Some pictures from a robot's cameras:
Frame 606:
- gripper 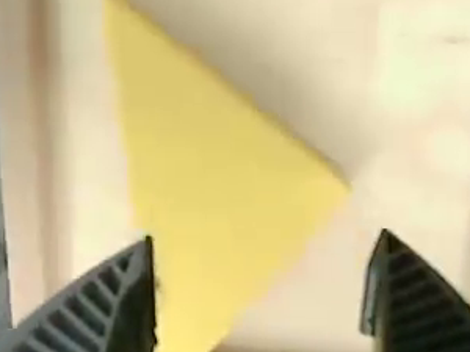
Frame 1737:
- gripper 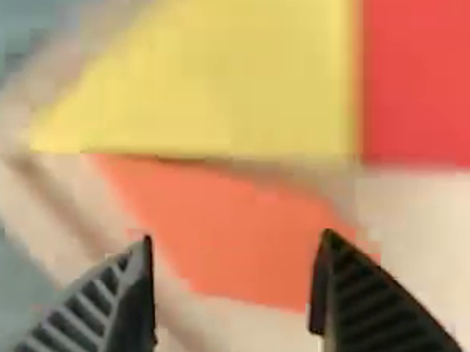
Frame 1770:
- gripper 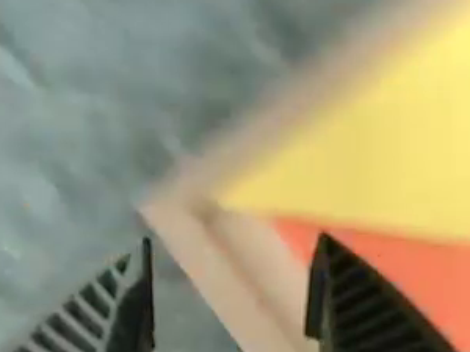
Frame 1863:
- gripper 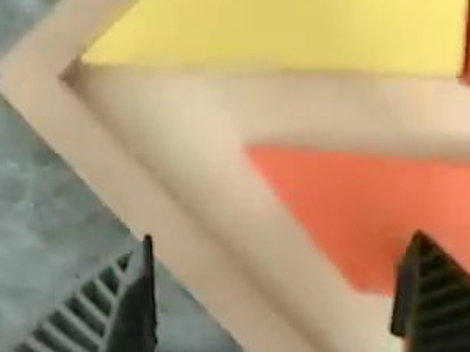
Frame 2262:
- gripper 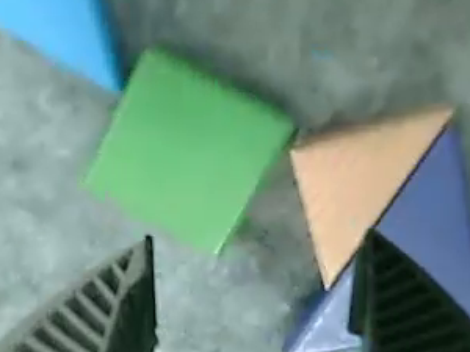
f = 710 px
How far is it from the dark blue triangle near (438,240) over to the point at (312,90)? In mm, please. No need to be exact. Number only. 41
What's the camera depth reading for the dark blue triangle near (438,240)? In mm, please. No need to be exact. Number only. 152
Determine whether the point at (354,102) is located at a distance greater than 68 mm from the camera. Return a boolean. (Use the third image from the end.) true
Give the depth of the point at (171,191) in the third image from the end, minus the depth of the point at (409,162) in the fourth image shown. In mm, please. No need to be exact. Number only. 28
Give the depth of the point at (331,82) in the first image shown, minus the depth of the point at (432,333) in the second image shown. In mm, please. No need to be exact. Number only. 46
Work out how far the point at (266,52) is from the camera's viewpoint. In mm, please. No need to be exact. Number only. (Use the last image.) 144
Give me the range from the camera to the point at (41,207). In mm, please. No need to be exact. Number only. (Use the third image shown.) 161
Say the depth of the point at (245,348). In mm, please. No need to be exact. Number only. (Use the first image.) 172
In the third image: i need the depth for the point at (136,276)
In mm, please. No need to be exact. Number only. 113
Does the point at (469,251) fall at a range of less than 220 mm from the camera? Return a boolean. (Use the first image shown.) true
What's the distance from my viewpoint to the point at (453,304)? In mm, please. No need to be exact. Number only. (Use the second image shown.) 147
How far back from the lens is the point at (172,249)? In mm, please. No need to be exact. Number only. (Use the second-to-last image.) 130
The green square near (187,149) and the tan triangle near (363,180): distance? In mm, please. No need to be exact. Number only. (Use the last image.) 37
